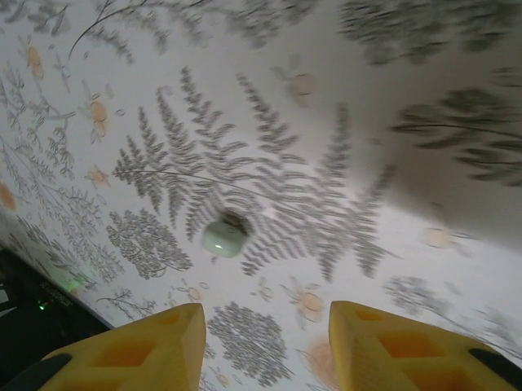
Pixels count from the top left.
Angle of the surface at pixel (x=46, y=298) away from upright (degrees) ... 60
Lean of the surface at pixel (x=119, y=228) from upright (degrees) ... 90
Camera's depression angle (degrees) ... 52
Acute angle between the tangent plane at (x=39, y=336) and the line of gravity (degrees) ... 9
